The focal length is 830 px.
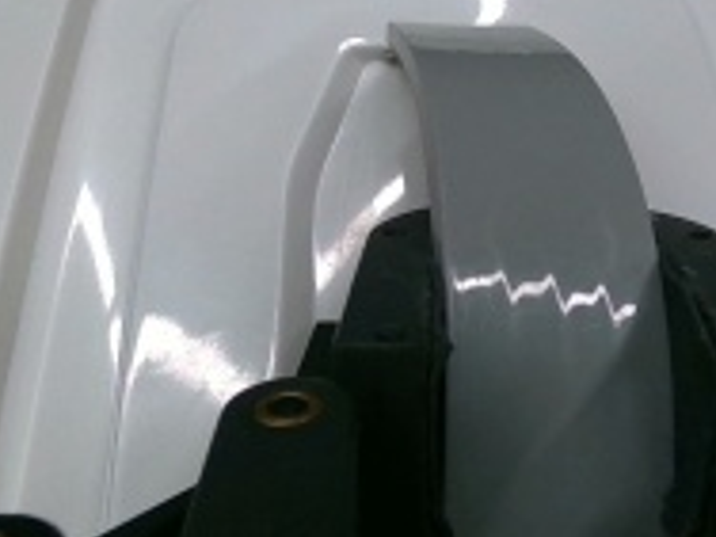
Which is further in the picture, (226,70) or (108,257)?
(226,70)

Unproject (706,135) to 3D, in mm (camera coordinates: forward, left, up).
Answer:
(128, -57, 22)

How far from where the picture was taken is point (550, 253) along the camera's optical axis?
0.078 metres

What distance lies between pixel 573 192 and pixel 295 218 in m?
0.058

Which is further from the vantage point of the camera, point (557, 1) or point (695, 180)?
point (557, 1)

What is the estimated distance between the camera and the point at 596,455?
73 mm

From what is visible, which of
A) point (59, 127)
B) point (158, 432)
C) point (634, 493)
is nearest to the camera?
point (634, 493)

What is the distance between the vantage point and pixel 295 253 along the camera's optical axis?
0.127 meters

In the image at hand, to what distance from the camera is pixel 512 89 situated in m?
0.092

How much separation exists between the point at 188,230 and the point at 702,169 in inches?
3.17

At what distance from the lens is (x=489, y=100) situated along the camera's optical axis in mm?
90

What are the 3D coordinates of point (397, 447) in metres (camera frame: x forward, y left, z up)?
(0.074, -0.004, -0.016)

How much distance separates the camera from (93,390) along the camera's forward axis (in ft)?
0.382

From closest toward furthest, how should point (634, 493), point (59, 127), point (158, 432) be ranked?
point (634, 493) < point (158, 432) < point (59, 127)

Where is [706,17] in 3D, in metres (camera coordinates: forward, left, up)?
(0.147, -0.066, 0.047)

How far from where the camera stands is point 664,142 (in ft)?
0.420

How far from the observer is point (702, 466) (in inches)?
2.74

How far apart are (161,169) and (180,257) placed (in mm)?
19

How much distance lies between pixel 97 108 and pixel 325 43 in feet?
0.136

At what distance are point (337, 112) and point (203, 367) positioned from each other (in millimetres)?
52

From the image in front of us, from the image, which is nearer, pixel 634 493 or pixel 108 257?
pixel 634 493

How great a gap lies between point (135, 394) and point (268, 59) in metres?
0.067

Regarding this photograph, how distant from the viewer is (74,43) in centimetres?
15.5
